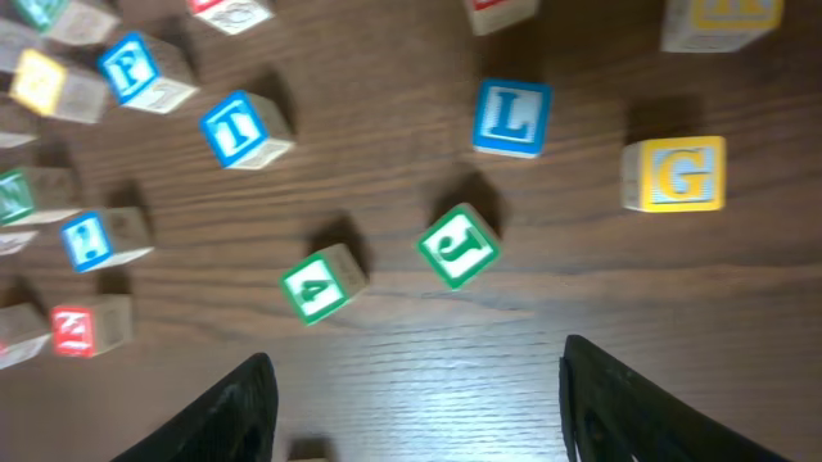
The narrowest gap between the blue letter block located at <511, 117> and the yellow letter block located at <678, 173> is 3.6 centimetres.
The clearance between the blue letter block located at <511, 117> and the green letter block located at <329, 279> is 8.8 centimetres.
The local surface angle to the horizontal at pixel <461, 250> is 0 degrees.
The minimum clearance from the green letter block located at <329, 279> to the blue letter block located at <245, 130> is 5.8 centimetres.
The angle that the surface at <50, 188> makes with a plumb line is 0 degrees.
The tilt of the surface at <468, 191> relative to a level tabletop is 0 degrees.
